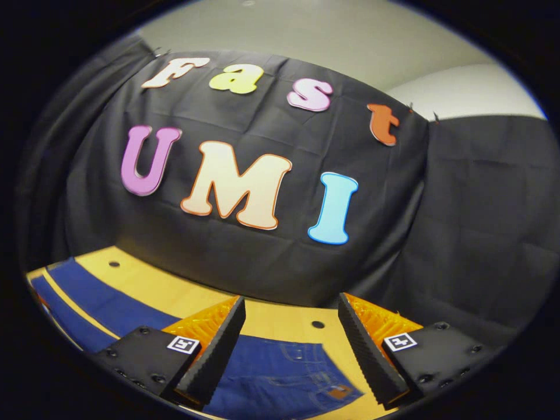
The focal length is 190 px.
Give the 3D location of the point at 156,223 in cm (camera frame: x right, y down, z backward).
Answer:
(-49.8, 5.8, -63.5)

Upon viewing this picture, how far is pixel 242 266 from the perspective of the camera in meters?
0.666

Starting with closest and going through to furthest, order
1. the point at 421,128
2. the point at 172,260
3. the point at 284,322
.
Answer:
1. the point at 284,322
2. the point at 172,260
3. the point at 421,128

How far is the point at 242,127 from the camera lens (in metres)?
0.684

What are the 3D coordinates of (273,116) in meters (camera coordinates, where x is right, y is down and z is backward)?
(-0.033, -0.449, -0.709)

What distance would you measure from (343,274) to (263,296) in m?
0.342

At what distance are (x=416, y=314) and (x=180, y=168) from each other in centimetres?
118.8

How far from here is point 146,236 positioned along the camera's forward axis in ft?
2.102

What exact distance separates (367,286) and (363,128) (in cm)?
84.2

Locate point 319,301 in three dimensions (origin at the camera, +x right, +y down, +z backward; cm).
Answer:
(16.6, 44.5, -70.5)

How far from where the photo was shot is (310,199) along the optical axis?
27.23 inches

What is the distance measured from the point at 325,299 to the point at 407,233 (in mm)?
530

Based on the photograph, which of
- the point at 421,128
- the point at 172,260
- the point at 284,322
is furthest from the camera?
the point at 421,128

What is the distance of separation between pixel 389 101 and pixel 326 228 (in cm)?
95.8

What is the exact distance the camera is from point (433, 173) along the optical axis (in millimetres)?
731

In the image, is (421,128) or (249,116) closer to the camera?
(249,116)

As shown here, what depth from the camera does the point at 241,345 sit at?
1.243 ft

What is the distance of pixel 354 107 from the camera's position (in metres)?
0.759

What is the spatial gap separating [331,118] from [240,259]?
782mm

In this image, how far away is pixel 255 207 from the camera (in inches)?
26.19

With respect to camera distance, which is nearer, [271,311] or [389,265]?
[271,311]

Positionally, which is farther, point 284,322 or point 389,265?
point 389,265

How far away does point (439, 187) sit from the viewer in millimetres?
674
